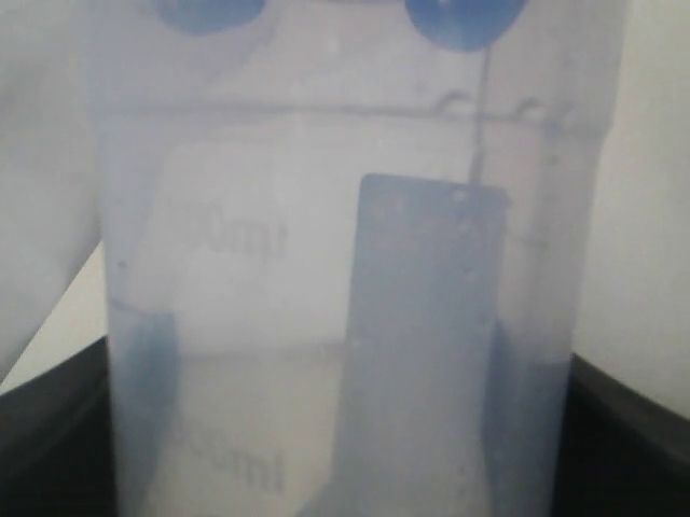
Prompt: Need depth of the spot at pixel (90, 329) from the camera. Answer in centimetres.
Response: about 35.2 cm

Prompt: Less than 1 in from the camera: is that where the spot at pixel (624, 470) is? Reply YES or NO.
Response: NO

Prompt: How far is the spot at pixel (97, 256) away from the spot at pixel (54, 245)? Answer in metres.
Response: about 0.033 m

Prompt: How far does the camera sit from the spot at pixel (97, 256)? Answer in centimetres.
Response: about 43.3 cm

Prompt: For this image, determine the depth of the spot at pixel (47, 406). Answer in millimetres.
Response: about 74 mm

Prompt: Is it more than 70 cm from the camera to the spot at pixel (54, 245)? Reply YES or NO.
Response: NO

